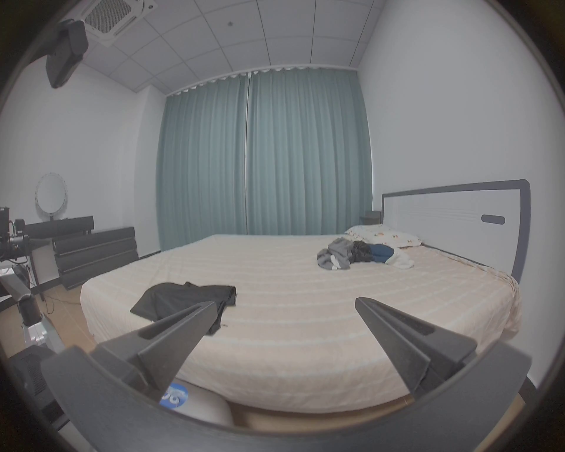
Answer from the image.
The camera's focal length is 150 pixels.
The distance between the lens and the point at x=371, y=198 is 187 centimetres.
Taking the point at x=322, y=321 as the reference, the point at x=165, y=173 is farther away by 169 centimetres.
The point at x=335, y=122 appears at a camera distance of 176 centimetres.
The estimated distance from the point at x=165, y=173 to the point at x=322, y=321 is 287 centimetres.
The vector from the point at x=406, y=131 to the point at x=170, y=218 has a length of 325 centimetres.
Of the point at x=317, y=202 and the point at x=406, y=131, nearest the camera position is the point at x=406, y=131.
